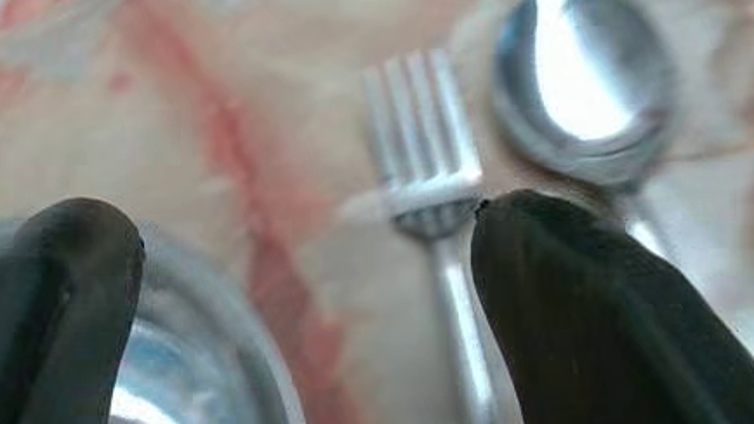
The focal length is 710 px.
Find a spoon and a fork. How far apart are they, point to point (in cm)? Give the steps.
Spoon: at (586, 61), depth ~ 16.4 cm
Fork: at (431, 148), depth ~ 18.4 cm
Offset in the image plane ~ 3.6 cm
Depth offset = 18.4 - 16.4 = 2.0 cm
Total distance = sqrt(offset in the image plane**2 + depth offset**2) = sqrt(3.6**2 + 2.0**2) = 4.1 cm
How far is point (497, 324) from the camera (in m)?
0.09
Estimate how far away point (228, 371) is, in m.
0.14
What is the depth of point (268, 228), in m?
0.19
